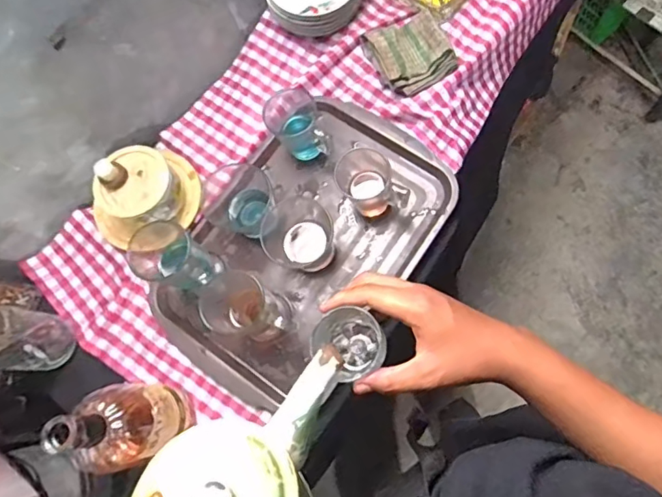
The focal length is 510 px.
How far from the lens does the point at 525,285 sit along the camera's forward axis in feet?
4.621

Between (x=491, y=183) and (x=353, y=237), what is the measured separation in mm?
812

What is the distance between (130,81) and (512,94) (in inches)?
40.26

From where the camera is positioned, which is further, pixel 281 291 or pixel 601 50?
pixel 601 50

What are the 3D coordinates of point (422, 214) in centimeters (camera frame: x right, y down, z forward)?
(14.0, -5.4, 75.5)

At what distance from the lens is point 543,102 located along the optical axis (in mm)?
1456

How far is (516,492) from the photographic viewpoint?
0.333 metres

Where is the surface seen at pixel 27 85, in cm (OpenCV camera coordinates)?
(-36.0, -20.0, 65.7)

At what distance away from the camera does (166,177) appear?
0.720m

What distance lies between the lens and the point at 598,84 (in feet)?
4.799

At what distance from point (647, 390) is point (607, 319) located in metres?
0.204

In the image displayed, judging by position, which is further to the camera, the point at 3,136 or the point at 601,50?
the point at 601,50

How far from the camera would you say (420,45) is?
0.759 m

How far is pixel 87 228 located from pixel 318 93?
0.403 metres

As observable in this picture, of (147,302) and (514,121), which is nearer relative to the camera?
(147,302)

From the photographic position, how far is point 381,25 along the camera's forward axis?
794mm

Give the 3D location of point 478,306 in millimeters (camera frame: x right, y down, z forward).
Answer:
(423, 160, 1421)

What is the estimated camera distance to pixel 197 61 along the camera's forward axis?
0.830 meters

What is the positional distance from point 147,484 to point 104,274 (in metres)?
0.546

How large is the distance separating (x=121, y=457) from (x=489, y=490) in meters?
0.430

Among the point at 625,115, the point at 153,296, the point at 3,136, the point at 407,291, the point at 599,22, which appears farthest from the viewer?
the point at 625,115

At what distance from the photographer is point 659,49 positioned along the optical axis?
4.466 feet

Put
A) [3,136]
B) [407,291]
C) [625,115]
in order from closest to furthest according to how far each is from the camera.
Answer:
[407,291] < [3,136] < [625,115]
